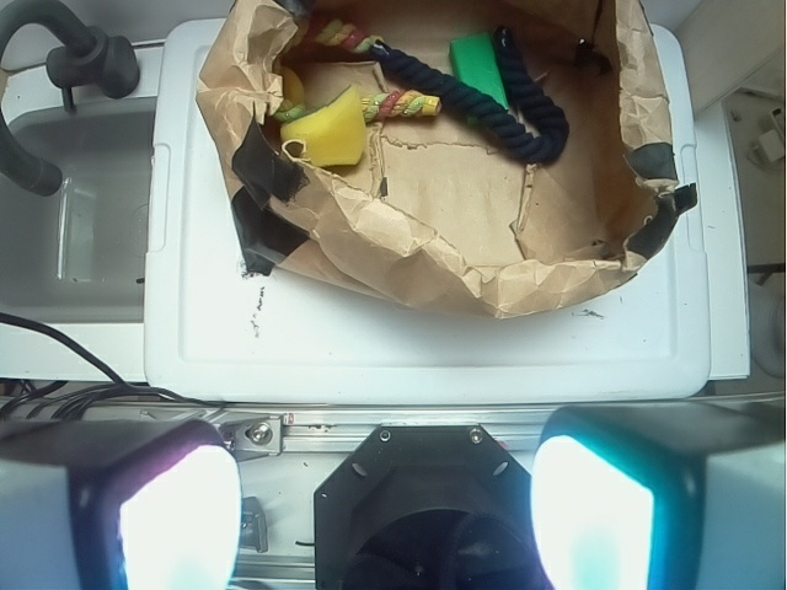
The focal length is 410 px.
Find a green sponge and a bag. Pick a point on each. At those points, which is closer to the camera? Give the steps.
Green sponge: at (477, 66), depth ~ 28.4 cm
Bag: at (406, 232), depth ~ 18.7 cm
Depths: 18.7 < 28.4
Closer: bag
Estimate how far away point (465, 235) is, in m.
0.292
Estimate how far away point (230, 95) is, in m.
0.195
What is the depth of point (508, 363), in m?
0.286
